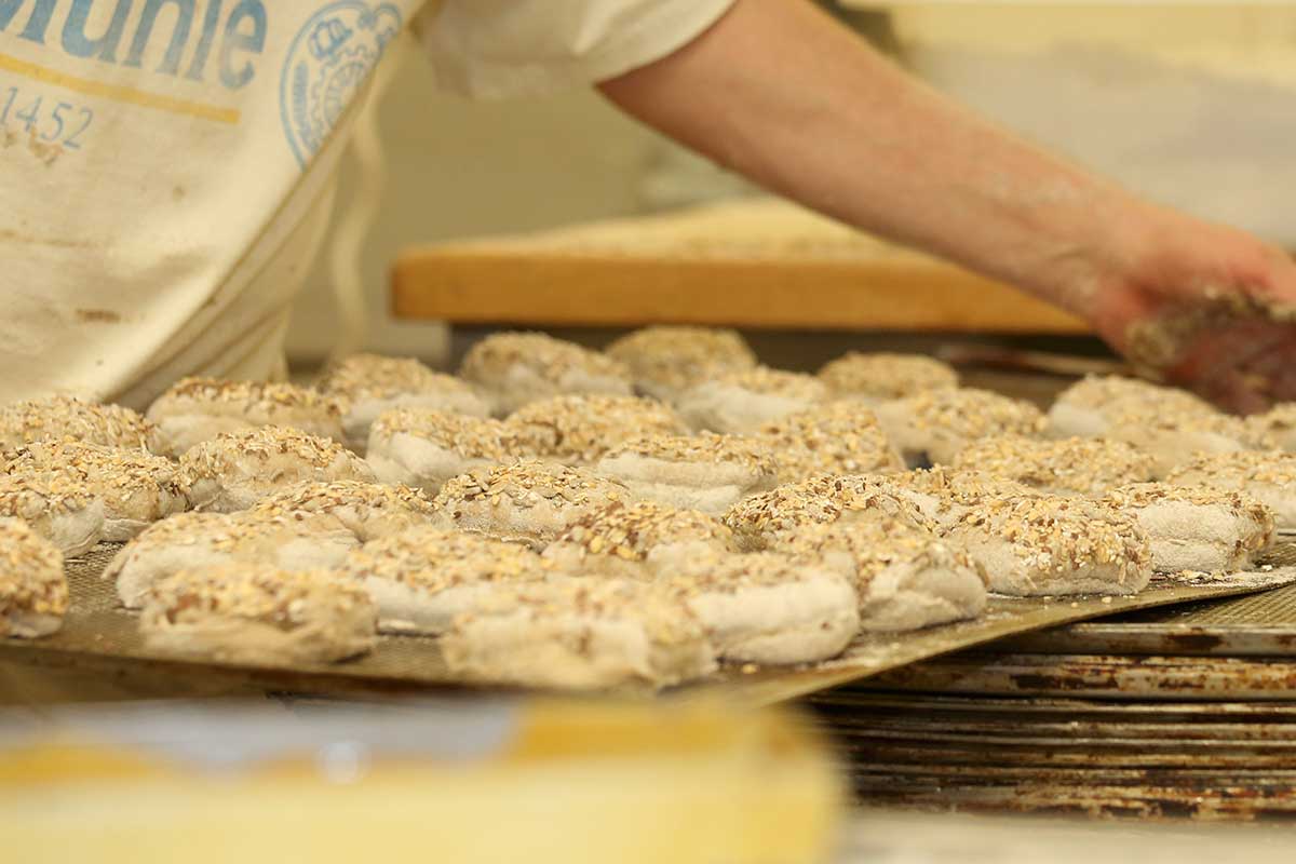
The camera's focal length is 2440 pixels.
In this image, the depth of the seeded bread roll @ (578,637) is roughly 93.0 centimeters.
In this image, the depth of the dough ball @ (257,616) is roughly 96.1 centimeters.
In this image, the depth of the point at (578,730) is roughly 68.1 centimeters.
In this image, the depth of the point at (75,274) is roughly 140.2 centimeters.
In this image, the depth of the point at (149,55) is roughly 139.7 centimeters.
In this image, the depth of the point at (252,13) is roughly 142.8 centimeters.
